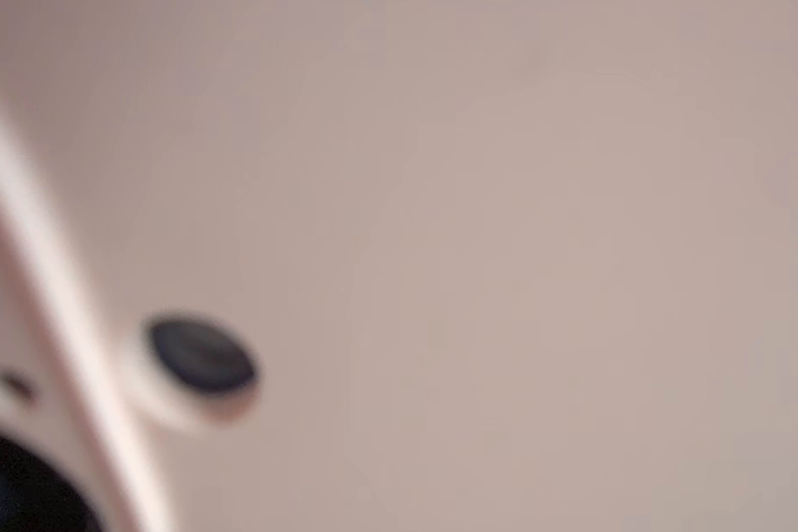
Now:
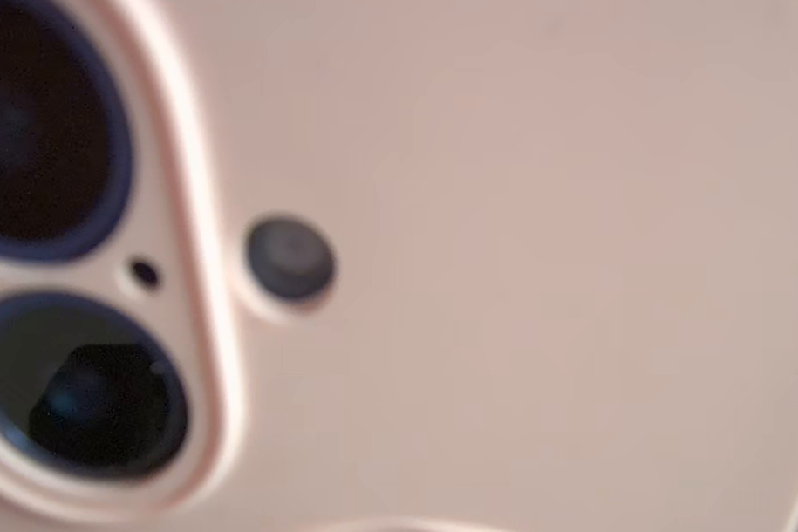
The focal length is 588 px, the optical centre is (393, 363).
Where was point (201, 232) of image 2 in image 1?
moved
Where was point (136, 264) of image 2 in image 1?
moved
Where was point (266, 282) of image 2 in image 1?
moved
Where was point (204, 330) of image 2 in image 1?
moved
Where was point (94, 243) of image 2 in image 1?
moved
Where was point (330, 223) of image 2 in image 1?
moved
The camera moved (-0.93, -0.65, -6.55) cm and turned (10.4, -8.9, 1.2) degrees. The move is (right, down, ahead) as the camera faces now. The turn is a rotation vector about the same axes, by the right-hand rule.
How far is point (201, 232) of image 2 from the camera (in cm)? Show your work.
In image 1: it moved, so can't triangulate
Estimated depth: about 4.1 cm
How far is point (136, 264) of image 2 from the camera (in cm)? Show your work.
In image 1: it moved, so can't triangulate
Estimated depth: about 4.2 cm
